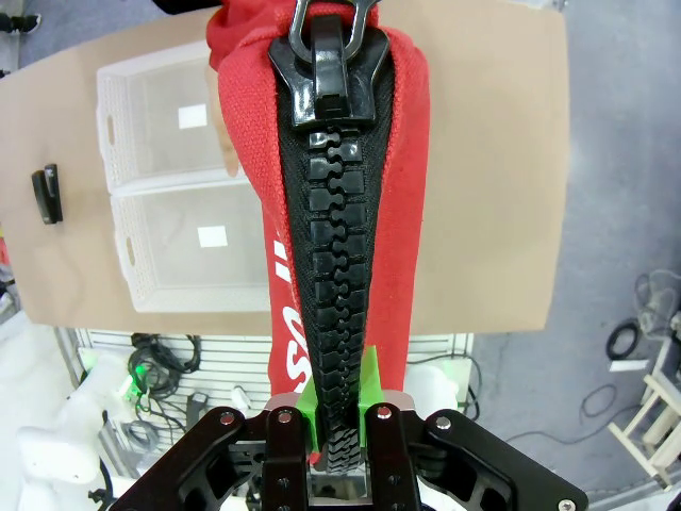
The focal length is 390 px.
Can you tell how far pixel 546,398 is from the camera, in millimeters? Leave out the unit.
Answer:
1868
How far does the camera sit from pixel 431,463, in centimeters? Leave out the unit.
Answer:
9.7
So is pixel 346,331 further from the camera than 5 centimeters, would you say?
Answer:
Yes.
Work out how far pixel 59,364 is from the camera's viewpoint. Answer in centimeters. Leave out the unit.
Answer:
131.7
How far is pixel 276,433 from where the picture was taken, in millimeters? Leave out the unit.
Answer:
95
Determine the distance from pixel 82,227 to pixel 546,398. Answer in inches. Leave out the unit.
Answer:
87.2
